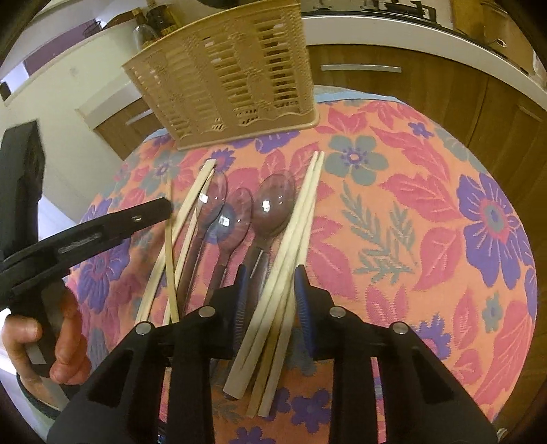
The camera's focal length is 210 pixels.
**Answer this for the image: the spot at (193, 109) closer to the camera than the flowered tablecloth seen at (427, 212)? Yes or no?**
no

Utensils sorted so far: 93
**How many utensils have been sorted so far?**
So far, 93 utensils have been sorted.

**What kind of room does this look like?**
A kitchen

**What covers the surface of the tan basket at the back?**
Rows of small holes

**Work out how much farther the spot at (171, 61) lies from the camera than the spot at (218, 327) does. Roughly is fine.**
around 7 centimeters

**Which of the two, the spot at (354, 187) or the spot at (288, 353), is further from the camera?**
the spot at (354, 187)

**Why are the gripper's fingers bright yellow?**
The gripper's fingers aren't yellow; they are black.

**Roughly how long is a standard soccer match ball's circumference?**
A standard size 5 soccer ball is about 68 to 70 centimetres around.

